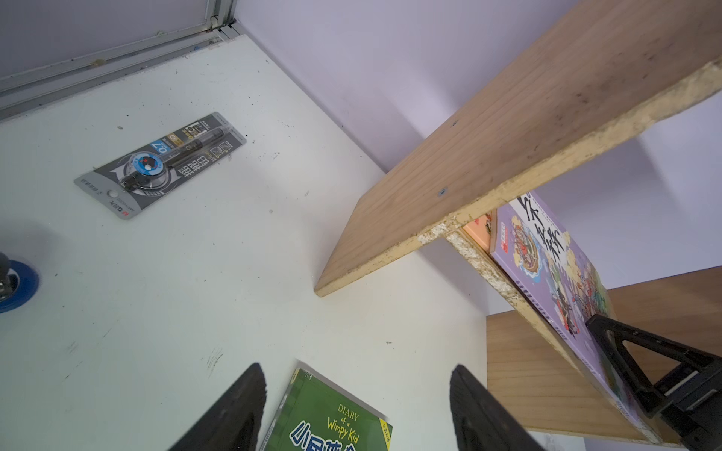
Question: How far does the surface at [616, 331] sit from the surface at [149, 111]?
Answer: About 58.5 centimetres.

Question: How far does the surface at [126, 181] sit from the surface at [377, 406]?
Answer: About 38.4 centimetres.

Question: How far does the surface at [534, 58] sit from the surface at [124, 148]?
Answer: About 42.6 centimetres.

Question: Estimate the distance from the camera to the surface at [149, 111].
Answer: About 30.6 centimetres.

Question: Which is more close to camera, the surface at [377, 406] or the surface at [534, 58]?
Answer: The surface at [534, 58].

Question: Range to the surface at [126, 181]?
Answer: About 26.2 centimetres.

Question: In terms of depth, which comes first from the camera: the surface at [421, 71] or the surface at [124, 148]?
Answer: The surface at [124, 148].

